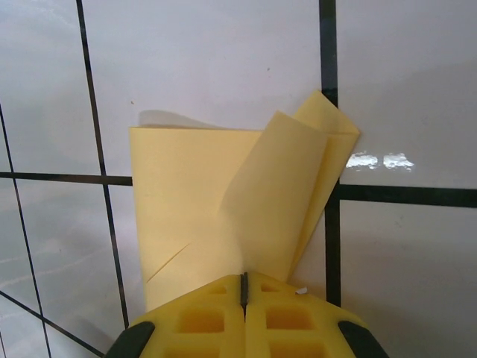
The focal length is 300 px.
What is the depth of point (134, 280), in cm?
13.2
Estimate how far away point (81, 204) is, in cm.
14.5
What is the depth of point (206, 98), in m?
0.09
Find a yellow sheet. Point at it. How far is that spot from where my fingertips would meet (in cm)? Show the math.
Where the fingertips would meet: at (244, 290), depth ~ 9.3 cm
Yellow sheet: at (231, 201), depth ~ 9.1 cm
Forward = object depth - fingertip depth = 9.1 - 9.3 = -0.2 cm
Right of the fingertips ~ -0.4 cm
Down from the fingertips ~ -2.8 cm
Straight-line distance = sqrt(forward**2 + right**2 + down**2) = sqrt((-0.2)**2 + (-0.4)**2 + (-2.8)**2) = 2.8 cm
